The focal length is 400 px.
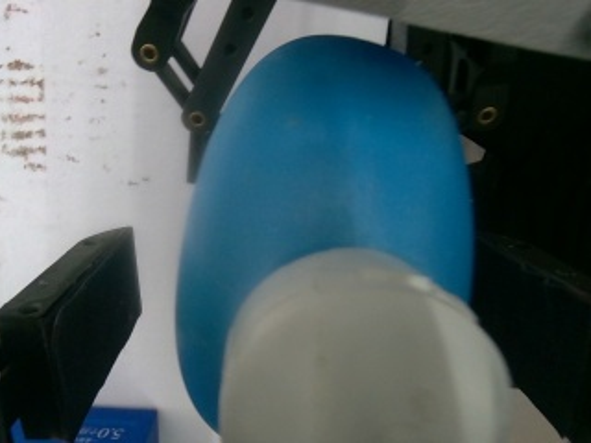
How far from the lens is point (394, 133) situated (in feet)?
0.240

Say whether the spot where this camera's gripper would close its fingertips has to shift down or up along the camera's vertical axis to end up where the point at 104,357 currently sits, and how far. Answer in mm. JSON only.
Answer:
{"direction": "down", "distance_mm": 22}

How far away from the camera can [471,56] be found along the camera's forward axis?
0.157 meters

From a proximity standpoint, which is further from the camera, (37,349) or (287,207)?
(287,207)

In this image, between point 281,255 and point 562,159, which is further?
point 562,159

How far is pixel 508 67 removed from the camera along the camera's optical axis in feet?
0.505

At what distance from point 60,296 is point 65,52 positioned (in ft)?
0.825

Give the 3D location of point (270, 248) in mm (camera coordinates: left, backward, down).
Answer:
(6, -86, 6)

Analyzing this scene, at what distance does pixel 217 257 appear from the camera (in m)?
0.090

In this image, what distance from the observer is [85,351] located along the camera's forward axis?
2.95 inches

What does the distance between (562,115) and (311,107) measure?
1.400ft

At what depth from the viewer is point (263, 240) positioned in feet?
0.285

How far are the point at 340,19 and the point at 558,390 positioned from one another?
0.272 m

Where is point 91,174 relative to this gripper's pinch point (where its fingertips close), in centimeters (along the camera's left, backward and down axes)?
(14.5, -15.9, -4.1)

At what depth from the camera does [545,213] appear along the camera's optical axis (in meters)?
0.417

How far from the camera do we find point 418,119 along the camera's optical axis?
0.076 m

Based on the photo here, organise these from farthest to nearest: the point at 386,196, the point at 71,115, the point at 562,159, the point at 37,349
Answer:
the point at 562,159
the point at 71,115
the point at 386,196
the point at 37,349

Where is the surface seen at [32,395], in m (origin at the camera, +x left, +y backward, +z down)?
(0.046, -0.065, 0.030)

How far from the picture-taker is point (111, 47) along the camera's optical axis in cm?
25.8

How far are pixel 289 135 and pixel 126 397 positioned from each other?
0.308 metres

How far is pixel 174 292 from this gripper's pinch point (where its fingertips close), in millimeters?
209

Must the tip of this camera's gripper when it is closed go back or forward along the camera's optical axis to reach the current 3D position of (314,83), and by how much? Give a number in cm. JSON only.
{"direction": "back", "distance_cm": 3.9}

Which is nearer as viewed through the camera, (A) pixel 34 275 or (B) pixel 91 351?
(B) pixel 91 351

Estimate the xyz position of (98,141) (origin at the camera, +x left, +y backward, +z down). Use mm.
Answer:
(138, -269, -56)

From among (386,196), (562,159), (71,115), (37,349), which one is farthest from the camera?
(562,159)

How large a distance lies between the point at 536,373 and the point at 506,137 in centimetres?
41.6

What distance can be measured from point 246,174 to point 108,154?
222mm
